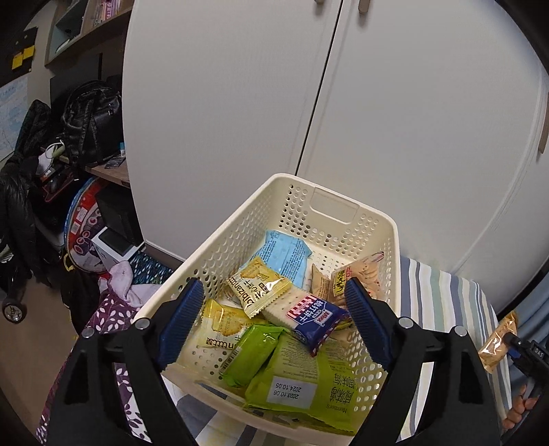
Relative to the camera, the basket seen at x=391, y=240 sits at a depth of 24.7cm.
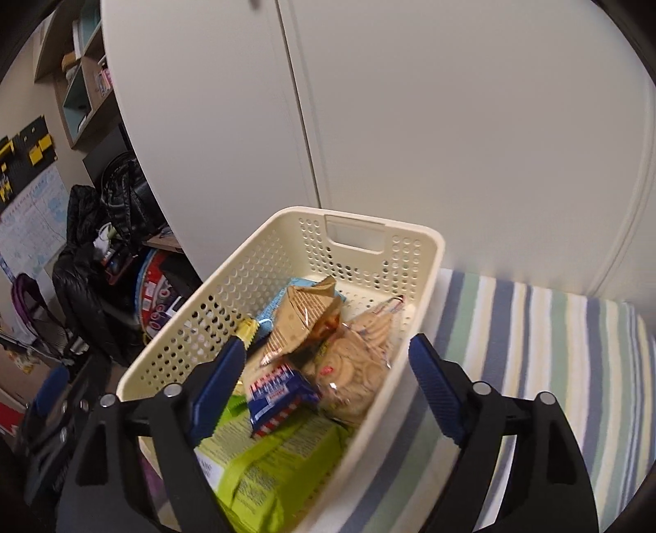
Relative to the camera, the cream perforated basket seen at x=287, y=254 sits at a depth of 31.2cm.
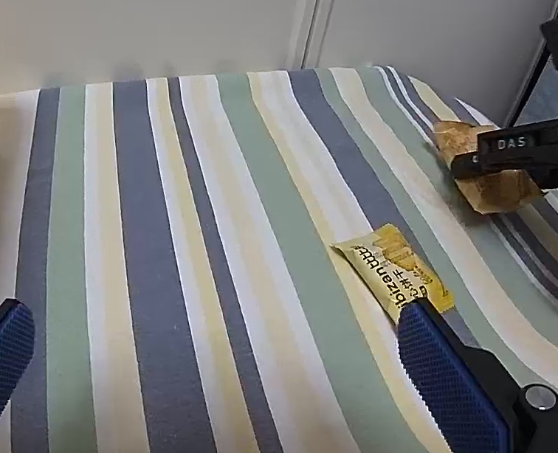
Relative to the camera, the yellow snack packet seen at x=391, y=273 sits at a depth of 26.3cm.
